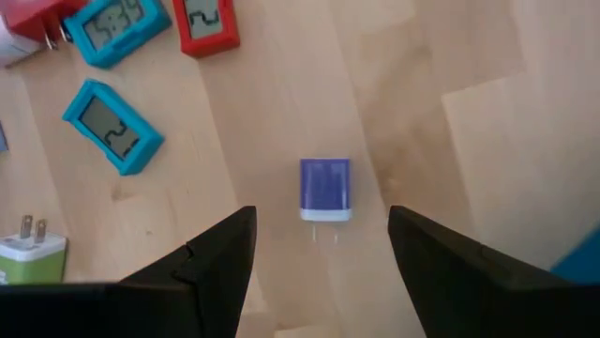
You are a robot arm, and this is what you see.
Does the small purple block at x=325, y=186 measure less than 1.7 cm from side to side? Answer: no
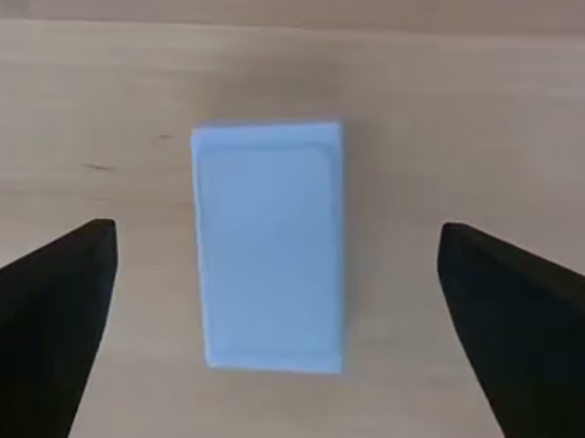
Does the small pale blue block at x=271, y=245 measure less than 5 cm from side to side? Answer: yes
